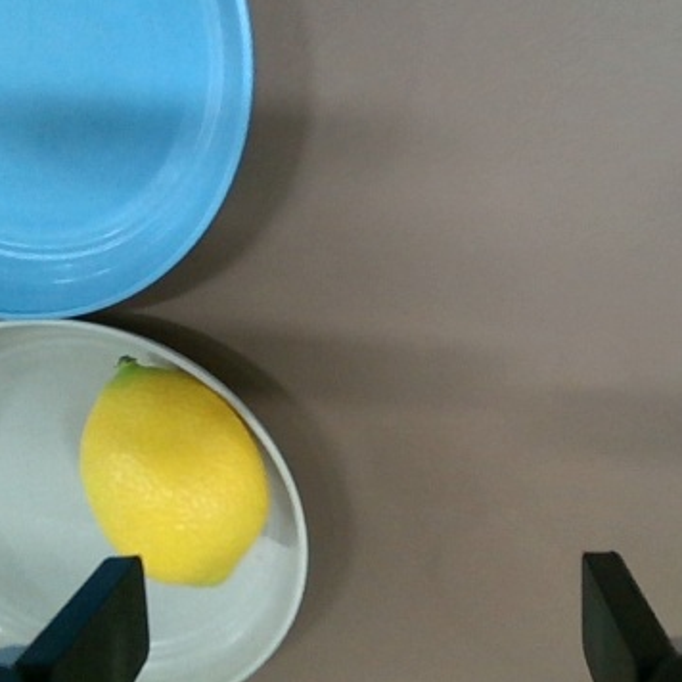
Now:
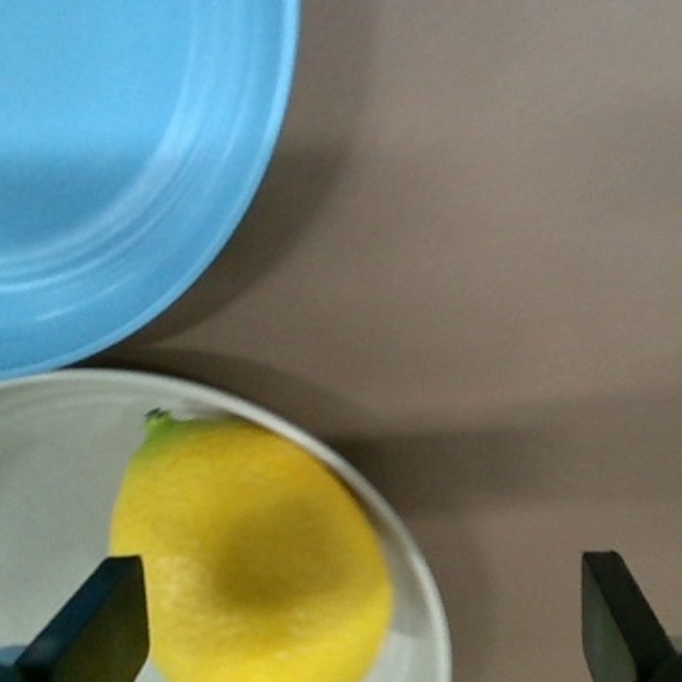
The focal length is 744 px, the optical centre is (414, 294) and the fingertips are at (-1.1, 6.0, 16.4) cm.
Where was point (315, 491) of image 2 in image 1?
[223, 427]
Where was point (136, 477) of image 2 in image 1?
[105, 399]
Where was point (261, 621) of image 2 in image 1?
[171, 504]
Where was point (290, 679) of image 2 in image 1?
[185, 545]
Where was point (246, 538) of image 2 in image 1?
[170, 450]
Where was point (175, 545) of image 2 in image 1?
[123, 446]
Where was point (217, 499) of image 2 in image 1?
[155, 420]
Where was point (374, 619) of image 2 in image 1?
[250, 520]
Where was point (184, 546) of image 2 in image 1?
[129, 448]
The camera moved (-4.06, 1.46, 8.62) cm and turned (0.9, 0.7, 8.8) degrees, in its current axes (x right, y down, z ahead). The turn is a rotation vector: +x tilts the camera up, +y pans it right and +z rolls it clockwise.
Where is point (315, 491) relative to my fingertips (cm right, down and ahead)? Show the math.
Same point in image 1: (223, 427)
Lens distortion: small
Without the rotation = (223, 427) rotated by (-0.9, -0.7, -8.8) degrees = (236, 468)
Disparity in x = 236 - 315 = -79 px
Pixels from centre = 236 - 414 = -178 px
Depth = (focal length · move right - pixels from centre · move ahead) / disparity = (744 · (-4.06) - (-178) · 8.62) / (-79) = (-3020.64 - (-1534.36)) / (-79) = -1486.28 / (-79) = 18.8 cm
Right of the camera = (x - centre x) · depth / focal length = (315 - 414) · 18.8 / 744 = -2.5 cm
Down from the camera = (y - centre y) · depth / focal length = (491 - 294) · 18.8 / 744 = 5.0 cm
Offset = (right, down, depth) - fingertips = (-2.5, 5.0, 18.8) - (-1.1, 6.0, 16.4) = (-1.4, -1.0, 2.4) cm
If I closed now, would that point be between the fingertips? no
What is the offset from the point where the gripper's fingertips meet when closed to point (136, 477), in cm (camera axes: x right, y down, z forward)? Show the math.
Same point in image 1: (105, 399)
Lens distortion: small
Without the rotation = (105, 399) rotated by (-0.9, -0.7, -8.8) degrees = (114, 459)
Disparity in x = 114 - 136 = -22 px
Pixels from centre = 114 - 414 = -300 px
Depth = (focal length · move right - pixels from centre · move ahead) / disparity = (744 · (-4.06) - (-300) · 8.62) / (-22) = (-3020.64 - (-2586)) / (-22) = -434.64 / (-22) = 19.8 cm
Right of the camera = (x - centre x) · depth / focal length = (136 - 414) · 19.8 / 744 = -7.4 cm
Down from the camera = (y - centre y) · depth / focal length = (477 - 294) · 19.8 / 744 = 4.9 cm
Offset = (right, down, depth) - fingertips = (-7.4, 4.9, 19.8) - (-1.1, 6.0, 16.4) = (-6.3, -1.1, 3.4) cm
If I closed now, would that point be between the fingertips? no
